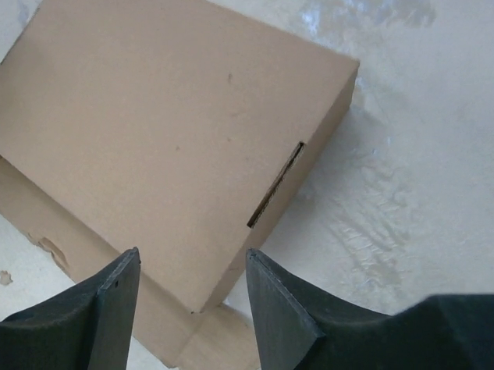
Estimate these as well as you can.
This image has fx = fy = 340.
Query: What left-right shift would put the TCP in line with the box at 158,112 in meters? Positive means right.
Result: -0.025
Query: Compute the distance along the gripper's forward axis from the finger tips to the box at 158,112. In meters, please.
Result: 0.116
